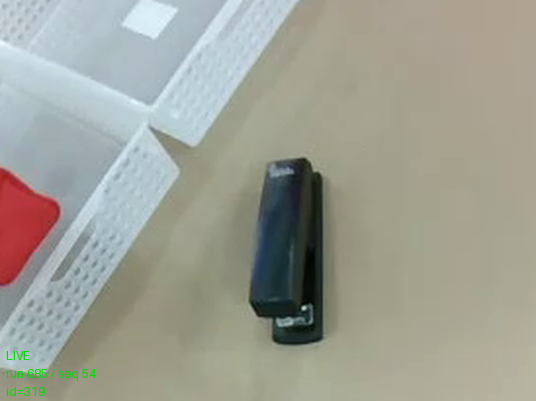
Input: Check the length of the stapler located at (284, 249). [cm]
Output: 11.9 cm.
